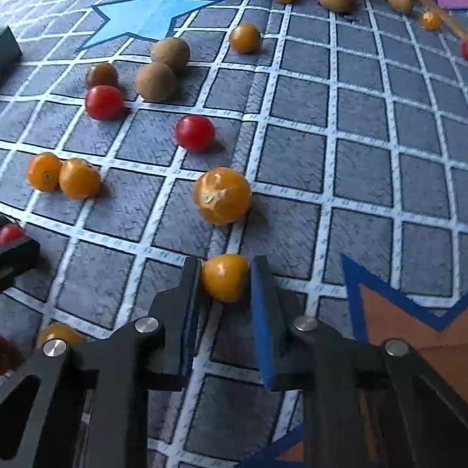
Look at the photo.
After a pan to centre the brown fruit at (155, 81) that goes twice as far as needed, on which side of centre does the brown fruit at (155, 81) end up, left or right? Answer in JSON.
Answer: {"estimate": "right"}
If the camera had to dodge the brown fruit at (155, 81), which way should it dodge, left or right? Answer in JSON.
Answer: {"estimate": "right"}
